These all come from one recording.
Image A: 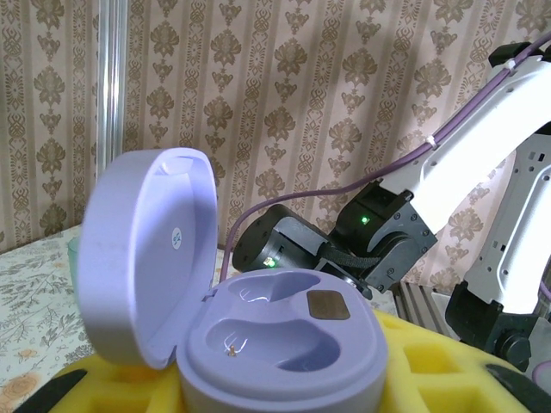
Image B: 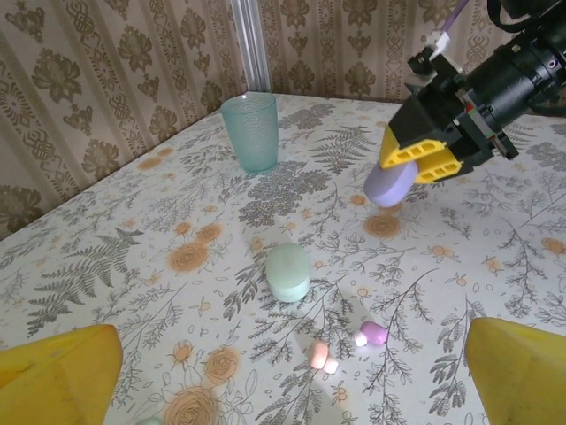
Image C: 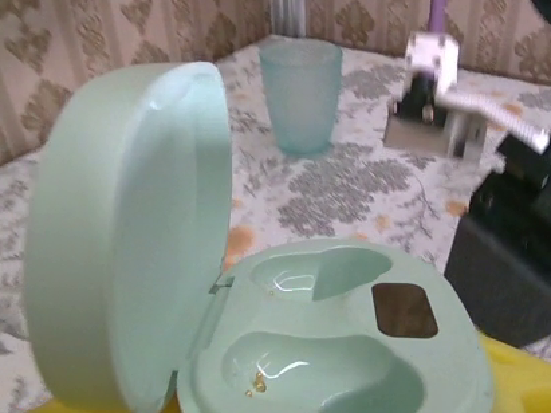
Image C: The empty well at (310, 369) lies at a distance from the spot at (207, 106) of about 4cm.
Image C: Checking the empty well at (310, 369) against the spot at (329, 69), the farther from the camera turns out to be the spot at (329, 69).
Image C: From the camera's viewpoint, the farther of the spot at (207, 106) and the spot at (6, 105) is the spot at (6, 105).
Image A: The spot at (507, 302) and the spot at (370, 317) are 39cm apart.
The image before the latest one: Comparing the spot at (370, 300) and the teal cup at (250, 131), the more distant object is the teal cup at (250, 131).
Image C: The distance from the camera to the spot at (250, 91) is 65cm.
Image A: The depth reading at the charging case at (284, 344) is 7cm.
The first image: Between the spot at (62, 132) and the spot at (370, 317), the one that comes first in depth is the spot at (370, 317).
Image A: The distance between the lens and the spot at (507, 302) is 37cm.
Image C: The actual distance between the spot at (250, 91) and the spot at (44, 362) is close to 62cm.
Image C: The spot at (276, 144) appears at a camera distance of 54cm.
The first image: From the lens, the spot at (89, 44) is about 70cm away.
